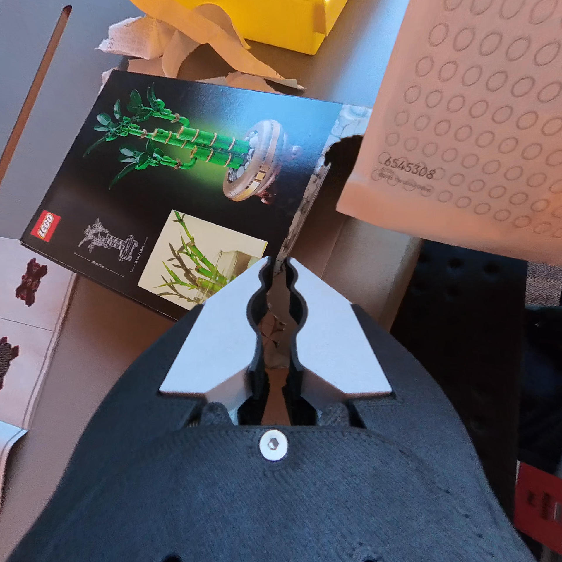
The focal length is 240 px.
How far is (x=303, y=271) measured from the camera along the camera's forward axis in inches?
4.60

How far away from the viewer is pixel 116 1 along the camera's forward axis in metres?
0.347

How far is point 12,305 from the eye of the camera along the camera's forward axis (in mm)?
278

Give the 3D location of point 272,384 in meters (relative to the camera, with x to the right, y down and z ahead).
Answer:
(-0.008, 0.091, 0.209)

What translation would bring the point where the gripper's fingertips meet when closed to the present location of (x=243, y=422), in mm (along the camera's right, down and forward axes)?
(-31, 135, 49)

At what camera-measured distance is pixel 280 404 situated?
20.5 centimetres

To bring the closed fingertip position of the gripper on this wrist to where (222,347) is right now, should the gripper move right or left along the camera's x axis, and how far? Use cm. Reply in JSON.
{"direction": "left", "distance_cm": 1.9}

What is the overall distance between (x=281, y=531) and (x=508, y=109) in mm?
148

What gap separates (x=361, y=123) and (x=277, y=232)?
3.69 inches

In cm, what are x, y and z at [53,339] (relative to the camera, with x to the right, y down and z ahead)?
(-25.0, 6.5, 25.9)

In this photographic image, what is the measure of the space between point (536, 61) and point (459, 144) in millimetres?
29

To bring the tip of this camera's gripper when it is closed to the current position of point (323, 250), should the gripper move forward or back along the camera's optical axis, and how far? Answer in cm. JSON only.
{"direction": "forward", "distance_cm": 6.2}

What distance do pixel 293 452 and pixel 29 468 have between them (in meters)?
0.350

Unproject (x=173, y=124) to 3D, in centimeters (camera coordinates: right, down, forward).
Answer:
(-9.1, -13.2, 19.9)

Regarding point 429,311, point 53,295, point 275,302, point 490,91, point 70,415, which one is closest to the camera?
point 490,91

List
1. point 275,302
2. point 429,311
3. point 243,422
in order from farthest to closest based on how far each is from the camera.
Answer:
point 243,422, point 429,311, point 275,302

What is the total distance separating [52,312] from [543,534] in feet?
1.675

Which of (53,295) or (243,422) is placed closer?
(243,422)

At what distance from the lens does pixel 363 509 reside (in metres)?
0.042

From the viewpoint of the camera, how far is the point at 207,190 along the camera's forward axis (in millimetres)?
177

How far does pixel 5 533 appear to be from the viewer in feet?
0.747

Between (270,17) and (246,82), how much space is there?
6.3cm

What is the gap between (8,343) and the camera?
26.9 centimetres

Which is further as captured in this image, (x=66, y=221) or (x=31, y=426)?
(x=31, y=426)

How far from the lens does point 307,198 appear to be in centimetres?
15.7

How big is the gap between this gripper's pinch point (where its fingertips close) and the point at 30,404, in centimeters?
31.6

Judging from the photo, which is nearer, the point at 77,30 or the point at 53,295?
the point at 53,295
